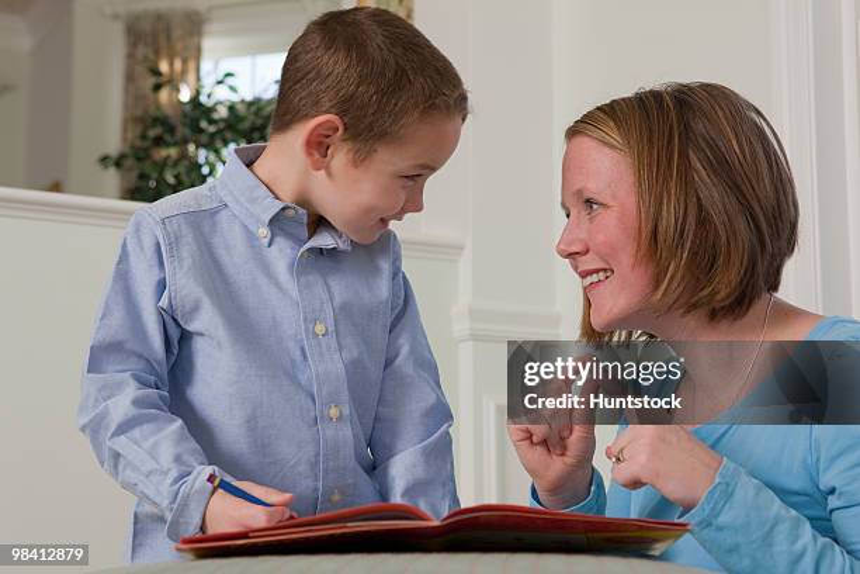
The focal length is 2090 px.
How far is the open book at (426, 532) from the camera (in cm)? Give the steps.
Endpoints: (181, 538), (684, 535)
Physical size ~ 31.9 cm
Size in the image = sqrt((684 - 181)**2 + (538 - 535)**2) = 503 px
Distance from the camera = focal length * physical size / size in the image = 2090 * 31.9 / 503 = 132.5 cm
